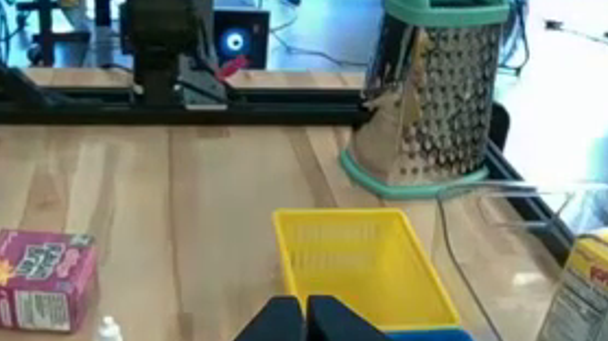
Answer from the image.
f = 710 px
From the camera, how far is point (92, 42)? Answer: 2766 millimetres.
Checking: how far is point (545, 62) from my camera right now? Answer: 3837 millimetres.
Estimate the real-world distance between point (486, 71) and point (82, 46). Answer: 2427 millimetres.
